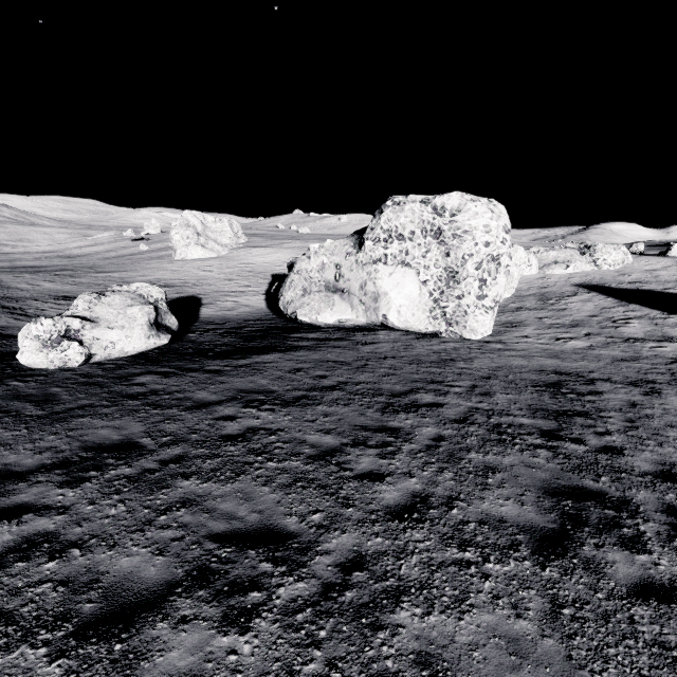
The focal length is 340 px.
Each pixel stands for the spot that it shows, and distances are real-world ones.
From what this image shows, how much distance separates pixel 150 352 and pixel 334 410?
968 centimetres

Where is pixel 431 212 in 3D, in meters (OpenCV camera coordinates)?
(4.49, -6.13, 16.42)

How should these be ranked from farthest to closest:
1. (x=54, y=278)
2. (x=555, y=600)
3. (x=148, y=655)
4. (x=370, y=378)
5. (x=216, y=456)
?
(x=54, y=278)
(x=370, y=378)
(x=216, y=456)
(x=555, y=600)
(x=148, y=655)

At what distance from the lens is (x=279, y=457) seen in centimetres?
703

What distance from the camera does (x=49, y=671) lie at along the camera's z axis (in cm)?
327

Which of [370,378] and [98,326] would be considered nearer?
[370,378]

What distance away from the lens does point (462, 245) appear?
1584 cm

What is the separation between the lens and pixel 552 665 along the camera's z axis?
3547mm

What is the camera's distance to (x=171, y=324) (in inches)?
667

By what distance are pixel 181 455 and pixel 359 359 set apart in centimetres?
866

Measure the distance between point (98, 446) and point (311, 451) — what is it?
4427 millimetres

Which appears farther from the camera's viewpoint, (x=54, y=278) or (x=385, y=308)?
(x=54, y=278)

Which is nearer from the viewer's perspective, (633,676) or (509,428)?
(633,676)

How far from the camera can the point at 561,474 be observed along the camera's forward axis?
688 centimetres

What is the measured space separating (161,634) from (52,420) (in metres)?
6.72

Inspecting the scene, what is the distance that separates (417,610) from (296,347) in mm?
12858

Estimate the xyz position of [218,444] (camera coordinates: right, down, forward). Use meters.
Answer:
(-2.62, 2.32, 7.39)

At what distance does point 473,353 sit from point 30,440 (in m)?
15.2

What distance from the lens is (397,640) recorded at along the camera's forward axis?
371 centimetres

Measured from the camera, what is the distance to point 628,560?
4.91 metres

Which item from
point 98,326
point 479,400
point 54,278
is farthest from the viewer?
point 54,278

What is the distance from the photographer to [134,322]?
13.9 metres

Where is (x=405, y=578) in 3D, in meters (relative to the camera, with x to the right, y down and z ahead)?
(0.88, 3.15, 4.45)
